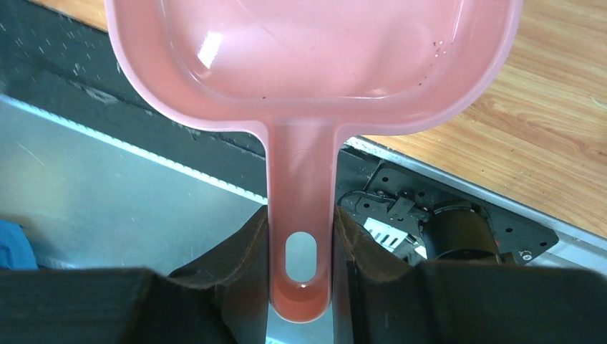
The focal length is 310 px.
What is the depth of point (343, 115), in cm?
11.5
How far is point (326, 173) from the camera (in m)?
0.115
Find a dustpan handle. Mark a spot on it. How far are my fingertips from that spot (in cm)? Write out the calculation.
Where the fingertips would meet: at (288, 207), depth ≈ 14.9 cm
Dustpan handle: at (302, 146), depth ≈ 11.4 cm
Forward = object depth − fingertip depth = 11.4 − 14.9 = -3.5 cm
Right of the fingertips ≈ 0.7 cm
Down from the fingertips ≈ -2.7 cm
Total distance = √(forward² + right² + down²) = √((-3.5)² + 0.7² + (-2.7)²) = 4.5 cm
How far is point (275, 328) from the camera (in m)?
0.562
